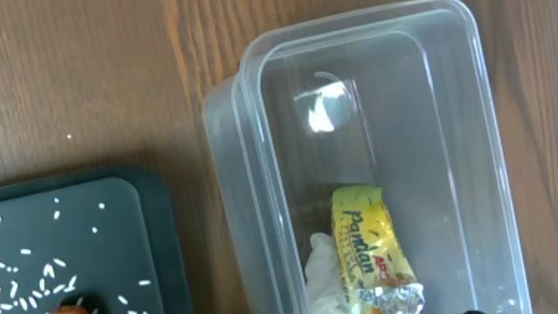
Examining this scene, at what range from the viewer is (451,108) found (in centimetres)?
28.3

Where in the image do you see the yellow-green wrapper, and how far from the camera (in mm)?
(371, 279), 311 mm

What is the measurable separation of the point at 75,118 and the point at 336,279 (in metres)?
0.188

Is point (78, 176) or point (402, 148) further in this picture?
point (402, 148)

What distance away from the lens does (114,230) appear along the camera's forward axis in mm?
271

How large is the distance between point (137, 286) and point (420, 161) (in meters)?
0.191

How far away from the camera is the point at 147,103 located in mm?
284

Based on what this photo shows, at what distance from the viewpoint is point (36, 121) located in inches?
10.04

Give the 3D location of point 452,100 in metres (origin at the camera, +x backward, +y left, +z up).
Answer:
(-0.280, -0.095, 0.031)

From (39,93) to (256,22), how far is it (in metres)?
0.144

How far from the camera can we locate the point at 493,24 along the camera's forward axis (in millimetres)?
407

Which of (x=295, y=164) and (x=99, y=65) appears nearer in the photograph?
(x=99, y=65)

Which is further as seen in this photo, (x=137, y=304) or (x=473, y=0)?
(x=473, y=0)

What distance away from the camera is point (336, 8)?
342mm

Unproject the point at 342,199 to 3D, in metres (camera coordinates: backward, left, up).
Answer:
(-0.326, -0.041, -0.029)

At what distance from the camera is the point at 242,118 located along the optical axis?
0.208 metres

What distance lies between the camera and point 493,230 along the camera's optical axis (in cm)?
28.2

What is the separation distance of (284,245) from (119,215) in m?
0.112
